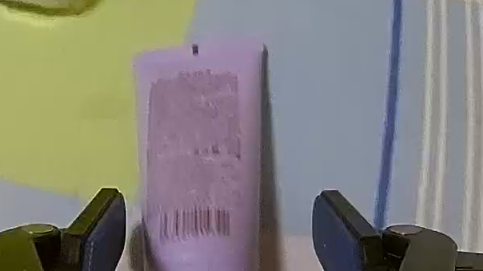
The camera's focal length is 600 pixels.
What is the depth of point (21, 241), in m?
0.091
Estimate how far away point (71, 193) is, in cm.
18.6
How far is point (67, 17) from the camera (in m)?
0.228
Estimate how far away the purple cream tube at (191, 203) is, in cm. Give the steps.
Actual size: about 2.9 cm
Endpoints: (141, 203), (258, 203)
Apparent size = 258 - 141 = 117 px
Distance from the camera = focal length * actual size / apparent size = 600 * 2.9 / 117 = 14.9 cm
